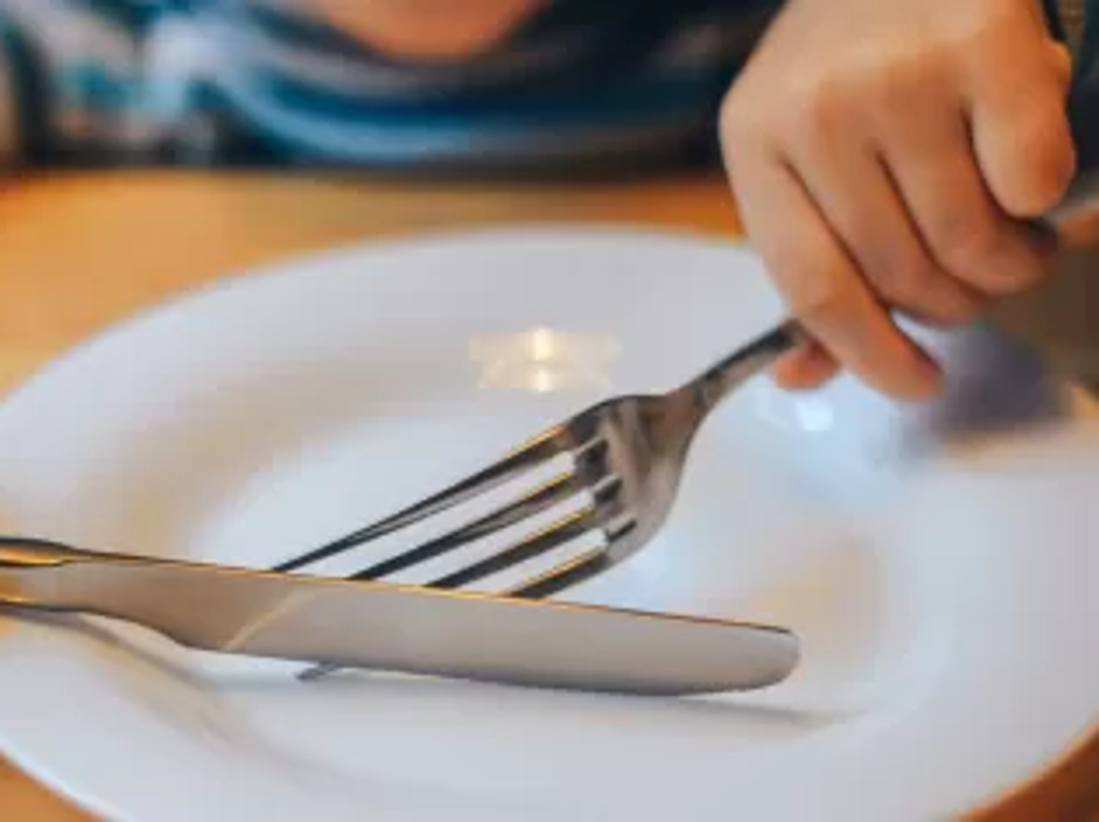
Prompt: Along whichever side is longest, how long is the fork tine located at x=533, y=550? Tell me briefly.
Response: My estimate is 0.069 m.

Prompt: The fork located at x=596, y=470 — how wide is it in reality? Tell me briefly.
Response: The fork located at x=596, y=470: about 0.028 m.

